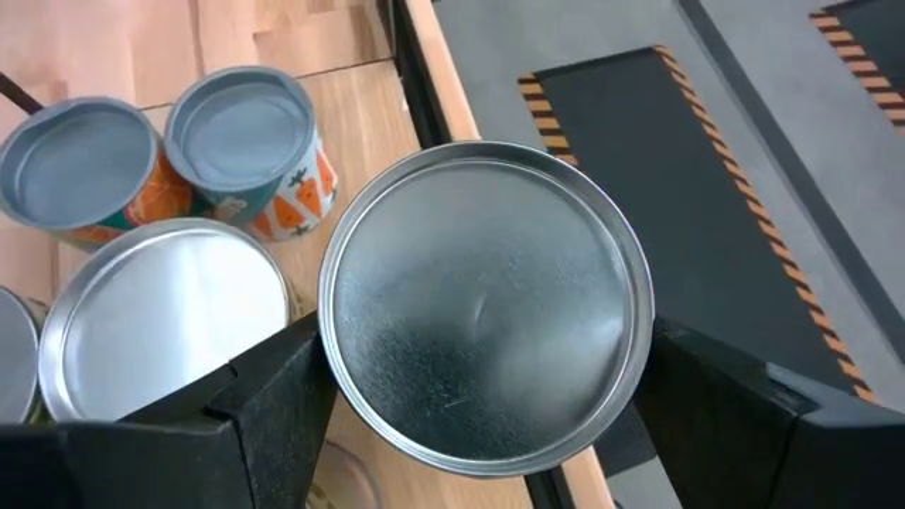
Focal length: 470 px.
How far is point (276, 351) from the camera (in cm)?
8.1
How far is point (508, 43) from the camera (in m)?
1.425
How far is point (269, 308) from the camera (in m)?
0.129
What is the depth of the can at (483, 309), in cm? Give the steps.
Physical size ~ 6.5 cm
Edge pixels: (318, 309), (654, 309)
Size in pixels = 654 - 318 = 336 px
Depth = focal length * physical size / size in pixels = 470 * 6.5 / 336 = 9.1 cm
